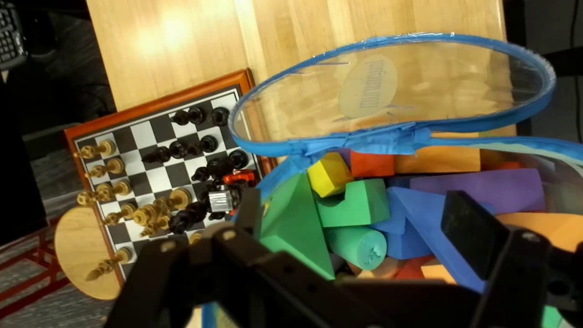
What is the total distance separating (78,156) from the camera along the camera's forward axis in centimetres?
59.7

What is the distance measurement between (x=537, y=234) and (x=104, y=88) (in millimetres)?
1901

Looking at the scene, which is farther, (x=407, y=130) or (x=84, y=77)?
(x=84, y=77)

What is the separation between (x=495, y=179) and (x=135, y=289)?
0.296 meters

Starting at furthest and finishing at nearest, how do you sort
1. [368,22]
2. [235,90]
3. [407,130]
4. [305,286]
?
[235,90] → [368,22] → [407,130] → [305,286]

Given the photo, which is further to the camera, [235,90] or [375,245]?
[235,90]

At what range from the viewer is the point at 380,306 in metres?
0.084

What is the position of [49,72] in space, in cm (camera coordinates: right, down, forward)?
(-126.2, -47.9, 174.0)

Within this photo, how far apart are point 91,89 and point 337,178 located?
177.8 cm

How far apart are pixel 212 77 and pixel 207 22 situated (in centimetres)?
8.2

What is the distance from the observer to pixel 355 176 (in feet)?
1.025

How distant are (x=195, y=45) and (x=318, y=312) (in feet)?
1.707

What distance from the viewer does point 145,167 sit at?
1.872ft

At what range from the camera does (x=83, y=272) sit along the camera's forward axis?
1.119 metres

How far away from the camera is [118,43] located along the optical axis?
55.7cm

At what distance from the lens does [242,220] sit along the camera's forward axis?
125 mm

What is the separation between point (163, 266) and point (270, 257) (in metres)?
0.031

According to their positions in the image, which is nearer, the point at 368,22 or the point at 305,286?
the point at 305,286

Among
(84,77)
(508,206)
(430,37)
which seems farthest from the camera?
(84,77)

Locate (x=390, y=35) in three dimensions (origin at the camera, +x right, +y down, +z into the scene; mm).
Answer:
(128, -168, 436)

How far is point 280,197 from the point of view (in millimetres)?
316

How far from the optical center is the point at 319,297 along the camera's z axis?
79 mm

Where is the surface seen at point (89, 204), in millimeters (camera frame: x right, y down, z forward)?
(-336, 67, 556)
